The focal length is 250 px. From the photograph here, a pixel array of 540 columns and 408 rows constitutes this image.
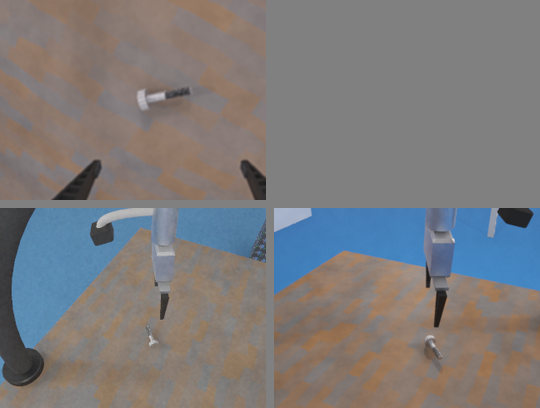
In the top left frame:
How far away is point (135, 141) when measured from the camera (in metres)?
0.33

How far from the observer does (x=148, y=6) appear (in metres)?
0.27

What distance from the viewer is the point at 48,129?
363 mm

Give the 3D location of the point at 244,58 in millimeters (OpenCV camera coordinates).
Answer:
(123, -46, 258)

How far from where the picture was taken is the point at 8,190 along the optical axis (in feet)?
1.47

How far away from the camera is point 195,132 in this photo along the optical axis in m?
0.30

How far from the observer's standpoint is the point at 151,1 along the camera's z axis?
10.43 inches

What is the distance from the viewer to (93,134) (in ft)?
1.12

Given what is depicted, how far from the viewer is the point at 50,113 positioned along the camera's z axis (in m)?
0.35

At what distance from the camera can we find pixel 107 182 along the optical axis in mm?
367
